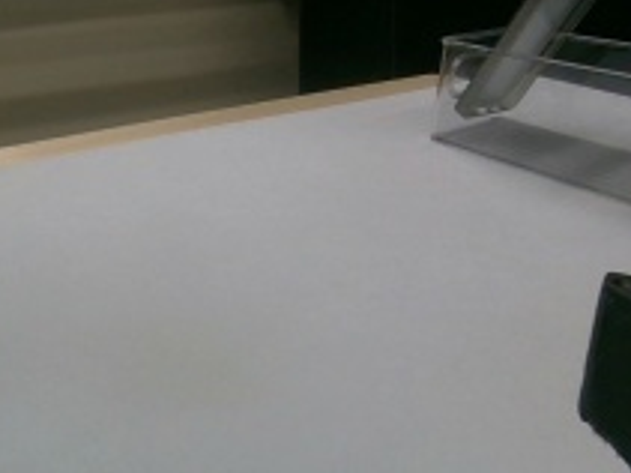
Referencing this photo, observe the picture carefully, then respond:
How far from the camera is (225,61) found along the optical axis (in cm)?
178.1

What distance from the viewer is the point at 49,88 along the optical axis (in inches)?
57.83

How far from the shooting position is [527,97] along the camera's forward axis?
440mm

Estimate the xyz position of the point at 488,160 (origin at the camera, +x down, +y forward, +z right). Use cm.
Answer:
(-5.2, 47.2, 11.7)

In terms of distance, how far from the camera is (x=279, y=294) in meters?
0.289

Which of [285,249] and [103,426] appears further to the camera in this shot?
[285,249]

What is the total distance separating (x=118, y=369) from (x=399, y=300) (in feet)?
0.417

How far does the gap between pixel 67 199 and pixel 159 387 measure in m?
0.182

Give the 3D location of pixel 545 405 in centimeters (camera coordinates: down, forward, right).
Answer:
(6.0, 24.0, 7.9)

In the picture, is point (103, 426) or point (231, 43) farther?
point (231, 43)

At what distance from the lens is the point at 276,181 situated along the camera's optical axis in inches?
16.20

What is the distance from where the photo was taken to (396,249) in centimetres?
33.9

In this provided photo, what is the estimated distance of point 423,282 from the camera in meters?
0.310

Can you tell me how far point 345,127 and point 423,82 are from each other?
0.252 meters

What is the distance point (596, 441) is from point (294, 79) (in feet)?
6.006

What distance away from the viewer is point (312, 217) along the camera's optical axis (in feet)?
1.201

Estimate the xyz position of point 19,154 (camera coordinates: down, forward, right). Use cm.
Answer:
(-6.5, 48.3, -23.3)

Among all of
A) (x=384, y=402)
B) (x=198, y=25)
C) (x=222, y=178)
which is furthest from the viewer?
(x=198, y=25)

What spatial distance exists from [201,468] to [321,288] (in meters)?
0.120

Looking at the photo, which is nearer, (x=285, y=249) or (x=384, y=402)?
(x=384, y=402)

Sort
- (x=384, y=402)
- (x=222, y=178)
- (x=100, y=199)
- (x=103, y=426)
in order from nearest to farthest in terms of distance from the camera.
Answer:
1. (x=103, y=426)
2. (x=384, y=402)
3. (x=100, y=199)
4. (x=222, y=178)

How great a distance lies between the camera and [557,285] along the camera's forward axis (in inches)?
12.59

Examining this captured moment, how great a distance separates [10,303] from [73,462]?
0.100 m
